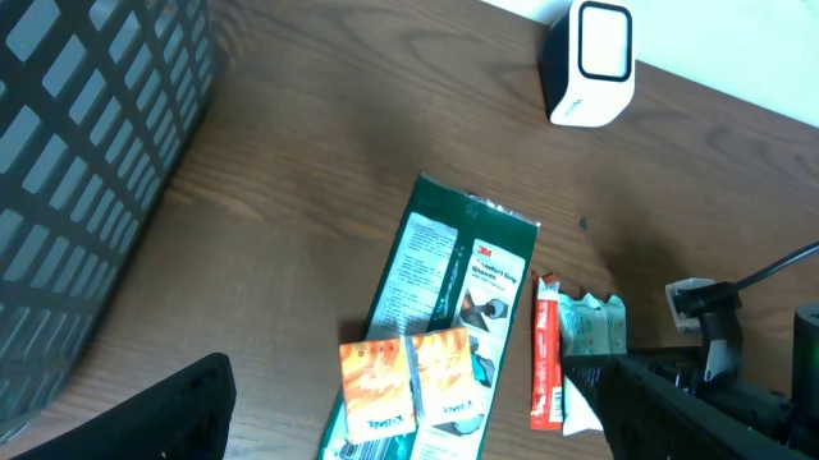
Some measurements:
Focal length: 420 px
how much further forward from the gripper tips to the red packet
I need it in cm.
About 22.8cm
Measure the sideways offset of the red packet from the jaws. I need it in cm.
12.9cm to the right
